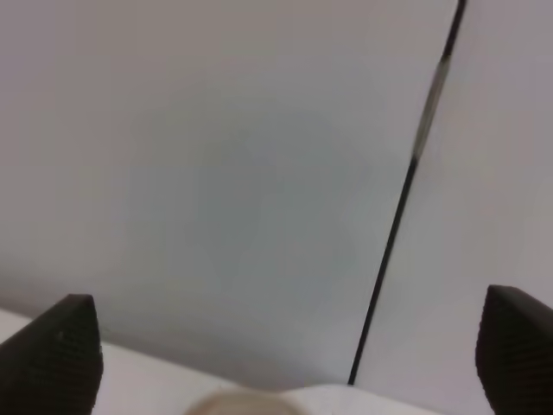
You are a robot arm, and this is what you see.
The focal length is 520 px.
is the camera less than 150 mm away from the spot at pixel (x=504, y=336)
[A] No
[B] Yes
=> [B]
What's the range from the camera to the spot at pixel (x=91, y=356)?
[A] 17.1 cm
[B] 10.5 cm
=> [B]
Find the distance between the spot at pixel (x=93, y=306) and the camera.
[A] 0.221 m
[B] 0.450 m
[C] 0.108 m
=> [C]
